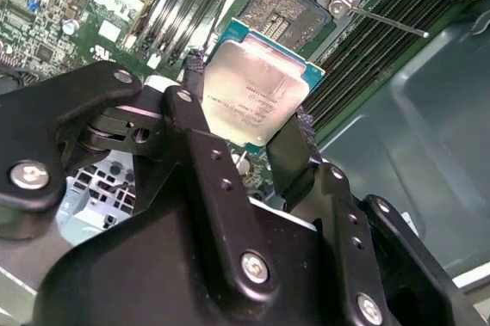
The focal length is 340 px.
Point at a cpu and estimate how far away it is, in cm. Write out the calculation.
Position in the image: (257, 89)
Edge pixels: (207, 65), (292, 114)
Size in the image = √((292 − 207)² + (114 − 65)²) = 98 px
Actual size ≈ 4.3 cm
Depth = focal length × actual size ÷ size in the image = 340 × 4.3 ÷ 98 = 14.9 cm
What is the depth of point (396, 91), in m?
0.237
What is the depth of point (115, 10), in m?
0.236
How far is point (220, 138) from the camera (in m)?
0.095
